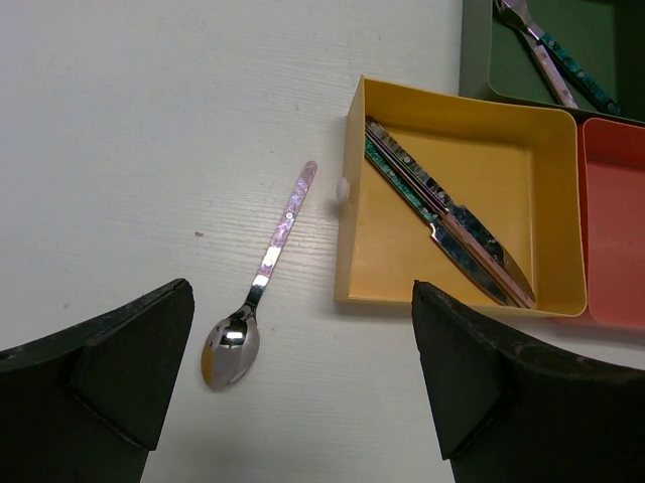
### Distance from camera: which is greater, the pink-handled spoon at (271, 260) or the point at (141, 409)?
pink-handled spoon at (271, 260)

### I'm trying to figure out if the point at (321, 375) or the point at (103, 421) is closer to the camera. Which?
point at (103, 421)

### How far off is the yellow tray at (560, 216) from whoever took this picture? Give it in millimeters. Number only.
349

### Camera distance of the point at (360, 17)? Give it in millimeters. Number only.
408

